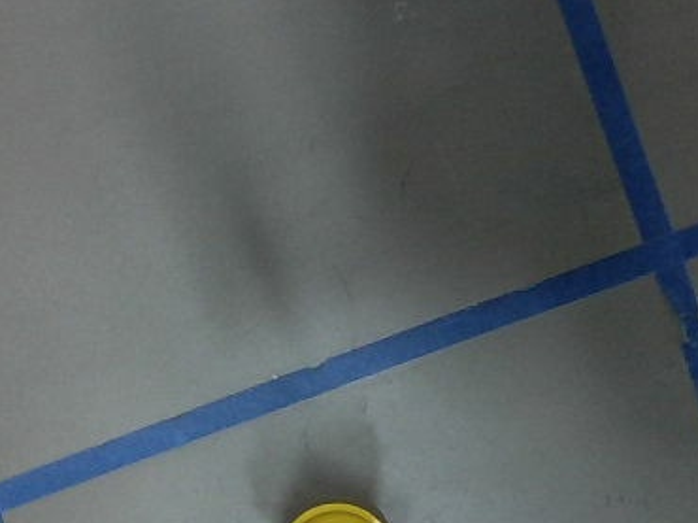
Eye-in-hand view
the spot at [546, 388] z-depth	285 mm
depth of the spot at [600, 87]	274 mm
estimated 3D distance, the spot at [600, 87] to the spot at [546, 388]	98 mm
